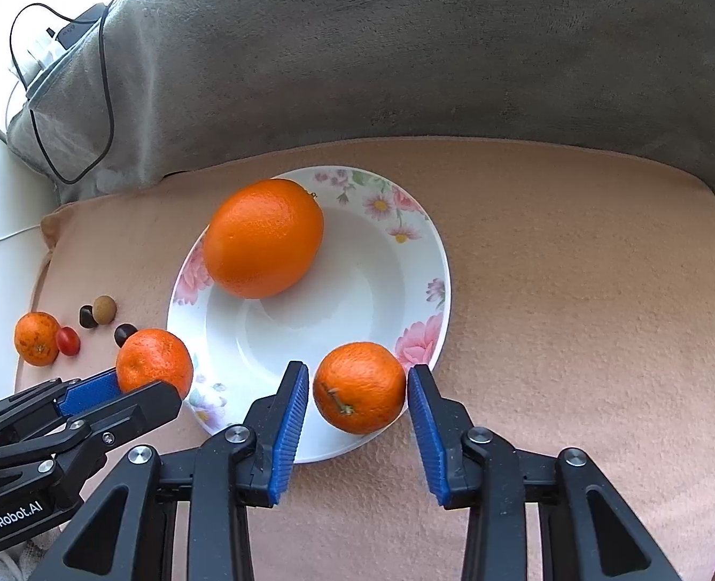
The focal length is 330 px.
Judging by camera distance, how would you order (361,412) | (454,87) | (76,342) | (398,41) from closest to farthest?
(361,412)
(398,41)
(454,87)
(76,342)

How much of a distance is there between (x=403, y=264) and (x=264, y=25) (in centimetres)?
15.8

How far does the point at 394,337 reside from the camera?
6.62 inches

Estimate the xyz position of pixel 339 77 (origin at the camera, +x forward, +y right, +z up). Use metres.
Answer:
(0.168, -0.011, 0.128)

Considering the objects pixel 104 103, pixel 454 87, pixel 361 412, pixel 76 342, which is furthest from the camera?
pixel 76 342

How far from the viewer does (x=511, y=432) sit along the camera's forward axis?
0.481ft

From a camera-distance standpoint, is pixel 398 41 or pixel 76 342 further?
pixel 76 342

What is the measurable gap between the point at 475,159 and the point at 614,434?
0.195 metres

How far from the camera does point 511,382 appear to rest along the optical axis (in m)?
0.158

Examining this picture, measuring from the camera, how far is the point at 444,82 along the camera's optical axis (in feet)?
0.534

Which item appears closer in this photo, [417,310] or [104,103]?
[417,310]

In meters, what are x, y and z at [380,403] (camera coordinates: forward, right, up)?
(0.105, 0.008, -0.037)

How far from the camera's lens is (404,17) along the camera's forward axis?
0.407 ft

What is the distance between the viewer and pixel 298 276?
7.34 inches

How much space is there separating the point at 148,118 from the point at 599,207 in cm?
34.1

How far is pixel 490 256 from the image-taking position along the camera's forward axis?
18.4 centimetres

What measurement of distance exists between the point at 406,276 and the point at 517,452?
0.388 ft

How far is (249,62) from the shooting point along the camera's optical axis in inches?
6.10

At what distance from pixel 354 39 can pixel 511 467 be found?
198 mm

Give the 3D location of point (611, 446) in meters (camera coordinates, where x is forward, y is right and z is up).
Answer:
(0.125, 0.139, -0.085)

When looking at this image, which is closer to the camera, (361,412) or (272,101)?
(361,412)

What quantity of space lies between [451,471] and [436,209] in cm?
16.8

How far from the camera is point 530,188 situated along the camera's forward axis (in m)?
0.188
